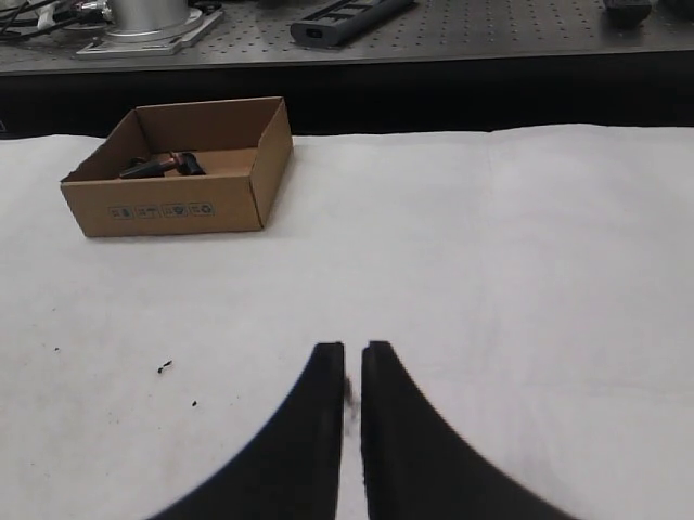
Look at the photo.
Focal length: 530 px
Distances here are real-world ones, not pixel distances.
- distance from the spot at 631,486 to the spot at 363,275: 0.192m
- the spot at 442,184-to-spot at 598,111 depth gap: 0.069m
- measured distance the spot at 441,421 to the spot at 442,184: 0.373m
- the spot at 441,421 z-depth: 0.089m
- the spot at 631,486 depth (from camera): 0.233m
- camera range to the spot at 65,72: 0.589m
